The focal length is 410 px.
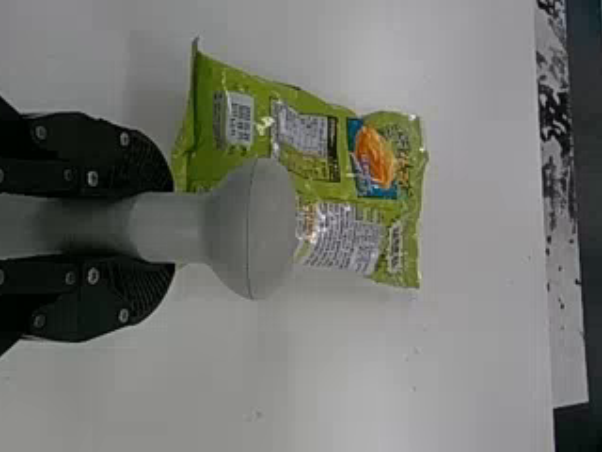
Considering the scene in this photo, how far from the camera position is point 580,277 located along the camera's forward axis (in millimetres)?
1793

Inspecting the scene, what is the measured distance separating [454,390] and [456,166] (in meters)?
0.242

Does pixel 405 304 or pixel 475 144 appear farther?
pixel 475 144

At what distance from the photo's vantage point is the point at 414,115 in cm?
40.3

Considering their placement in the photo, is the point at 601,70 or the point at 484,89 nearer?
the point at 484,89

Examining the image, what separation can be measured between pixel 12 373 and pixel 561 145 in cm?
213.3

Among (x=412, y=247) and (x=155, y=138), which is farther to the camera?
(x=412, y=247)

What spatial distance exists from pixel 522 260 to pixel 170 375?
16.44 inches

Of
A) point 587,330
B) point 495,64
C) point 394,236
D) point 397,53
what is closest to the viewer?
point 394,236

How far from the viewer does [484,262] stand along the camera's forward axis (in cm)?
46.5

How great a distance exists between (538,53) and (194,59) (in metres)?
2.029

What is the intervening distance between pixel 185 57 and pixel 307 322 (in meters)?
0.247

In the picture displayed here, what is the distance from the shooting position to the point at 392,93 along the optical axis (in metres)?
0.431

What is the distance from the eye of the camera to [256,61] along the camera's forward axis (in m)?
0.364

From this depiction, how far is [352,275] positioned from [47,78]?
292 mm

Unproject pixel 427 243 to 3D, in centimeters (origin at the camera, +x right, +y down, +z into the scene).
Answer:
(13.4, 1.9, 43.0)

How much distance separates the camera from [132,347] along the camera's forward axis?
29.6 centimetres

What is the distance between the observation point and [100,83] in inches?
11.96

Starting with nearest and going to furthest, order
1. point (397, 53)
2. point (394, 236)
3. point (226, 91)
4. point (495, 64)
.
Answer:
point (226, 91)
point (394, 236)
point (397, 53)
point (495, 64)

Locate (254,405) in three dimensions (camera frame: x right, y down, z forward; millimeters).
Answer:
(-37, 146, 331)

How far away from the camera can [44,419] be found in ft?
0.878

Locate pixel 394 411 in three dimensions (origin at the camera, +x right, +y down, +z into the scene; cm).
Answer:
(8.9, 17.7, 38.9)

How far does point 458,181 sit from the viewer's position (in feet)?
1.508
